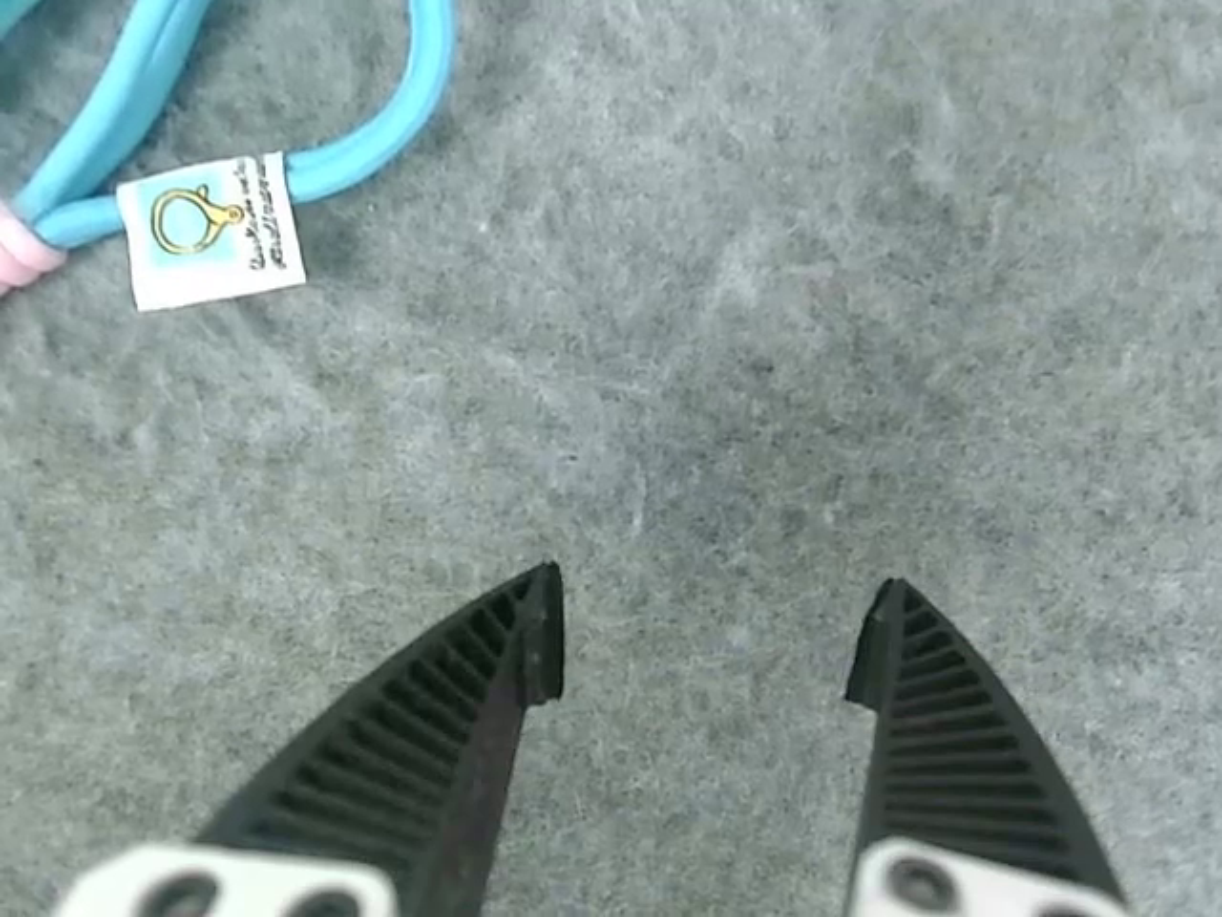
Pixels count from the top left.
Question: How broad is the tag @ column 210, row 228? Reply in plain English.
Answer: The tag @ column 210, row 228 measures 3.0 cm across.

